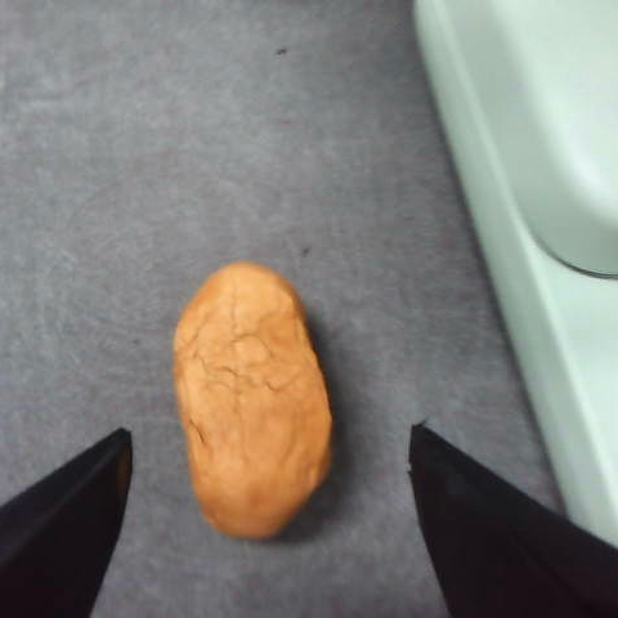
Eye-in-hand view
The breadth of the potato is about 0.05 m.
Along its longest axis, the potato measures 0.09 m.
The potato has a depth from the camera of 0.18 m.
